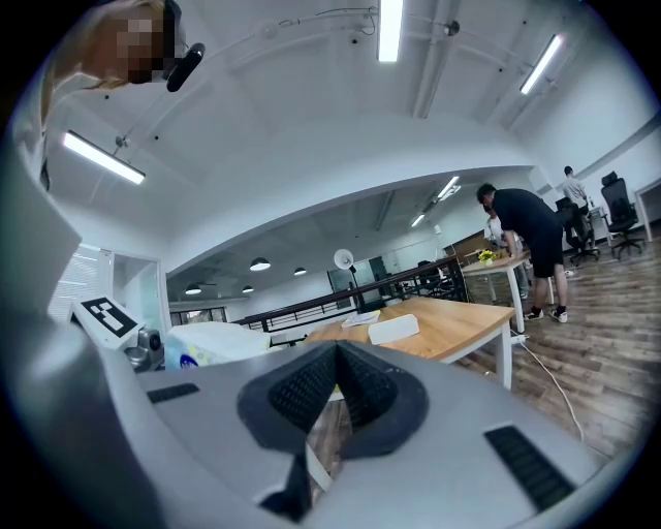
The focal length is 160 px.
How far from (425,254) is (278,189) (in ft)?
22.09

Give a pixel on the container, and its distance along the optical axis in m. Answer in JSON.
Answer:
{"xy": [392, 328], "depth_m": 0.636}

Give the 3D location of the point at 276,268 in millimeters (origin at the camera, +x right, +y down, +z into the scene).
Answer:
(-2652, 237, 6846)

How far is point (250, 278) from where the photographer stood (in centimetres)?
680.5

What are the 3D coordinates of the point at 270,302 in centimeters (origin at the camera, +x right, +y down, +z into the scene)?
(-297.0, 181.5, 677.6)

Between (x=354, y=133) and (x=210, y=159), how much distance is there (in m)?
2.62

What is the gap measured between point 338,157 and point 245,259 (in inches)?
221.07

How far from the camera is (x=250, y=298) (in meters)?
6.89

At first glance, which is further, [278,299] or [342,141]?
[278,299]

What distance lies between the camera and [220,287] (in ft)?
16.72

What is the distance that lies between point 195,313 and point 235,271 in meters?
2.62

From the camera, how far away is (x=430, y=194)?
486.6 centimetres

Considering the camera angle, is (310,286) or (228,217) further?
(310,286)

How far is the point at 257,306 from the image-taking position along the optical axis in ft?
22.27

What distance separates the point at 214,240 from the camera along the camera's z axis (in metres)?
2.07

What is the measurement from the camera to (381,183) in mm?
1854

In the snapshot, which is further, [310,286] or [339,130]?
[310,286]

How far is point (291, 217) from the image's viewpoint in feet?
6.64
